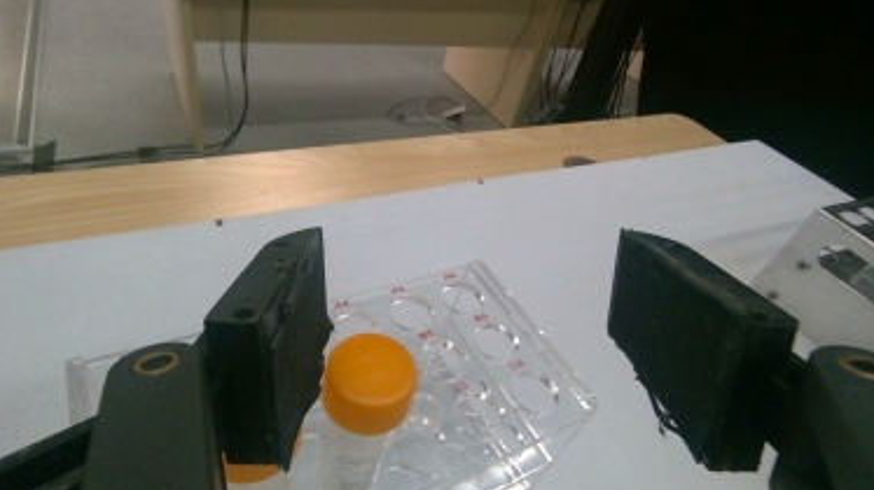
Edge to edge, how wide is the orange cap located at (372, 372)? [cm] It's about 2.0 cm across.
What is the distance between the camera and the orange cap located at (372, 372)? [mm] I'd estimate 111 mm.
